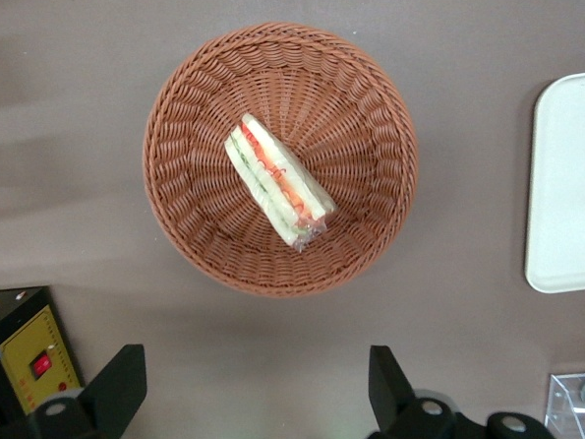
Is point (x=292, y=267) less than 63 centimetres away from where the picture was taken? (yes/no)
Yes
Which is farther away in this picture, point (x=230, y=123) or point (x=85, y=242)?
Point (x=85, y=242)
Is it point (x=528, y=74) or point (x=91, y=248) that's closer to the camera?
Point (x=528, y=74)
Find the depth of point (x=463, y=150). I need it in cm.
44.7 centimetres
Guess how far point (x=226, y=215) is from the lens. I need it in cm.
46.8 centimetres
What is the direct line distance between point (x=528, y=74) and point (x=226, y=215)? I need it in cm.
37.3 centimetres
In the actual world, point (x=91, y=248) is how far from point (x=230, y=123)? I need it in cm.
25.7 centimetres
